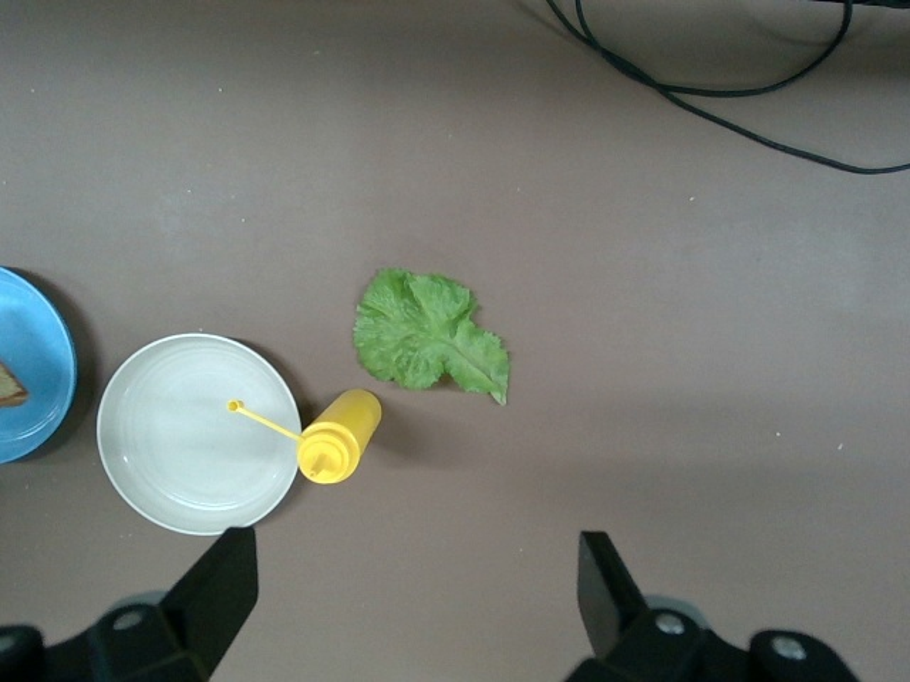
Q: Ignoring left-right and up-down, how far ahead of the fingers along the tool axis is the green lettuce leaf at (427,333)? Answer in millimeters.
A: The green lettuce leaf at (427,333): 376 millimeters.
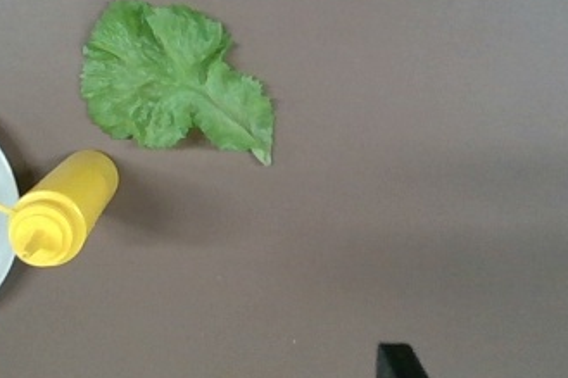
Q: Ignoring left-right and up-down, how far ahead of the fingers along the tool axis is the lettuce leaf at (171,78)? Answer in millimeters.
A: The lettuce leaf at (171,78): 368 millimeters.
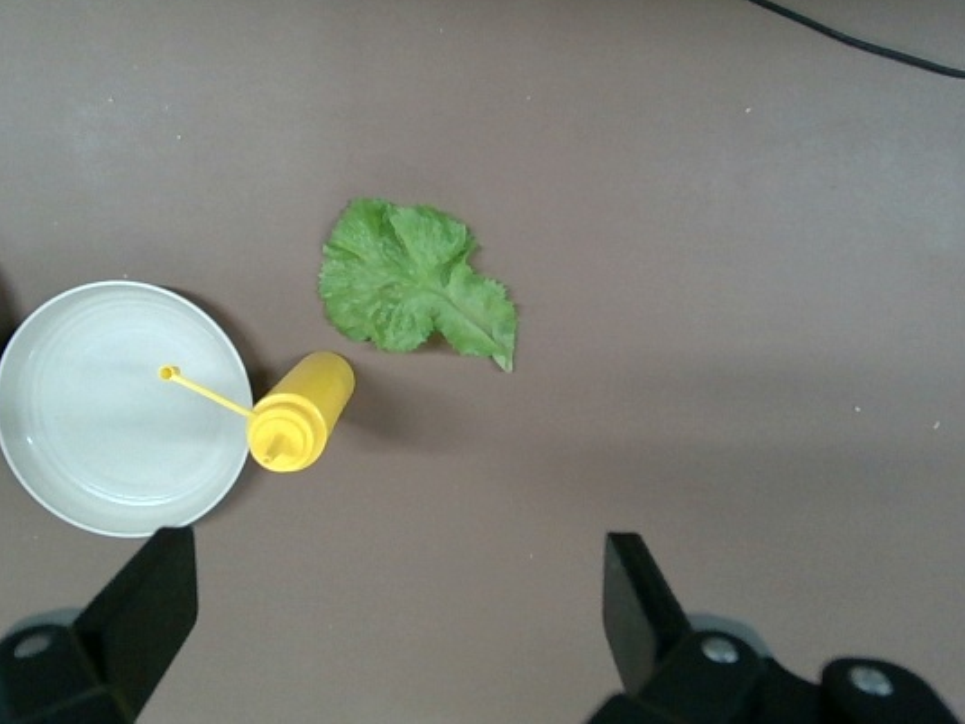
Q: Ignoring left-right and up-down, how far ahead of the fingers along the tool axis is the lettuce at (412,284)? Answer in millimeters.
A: The lettuce at (412,284): 376 millimeters.
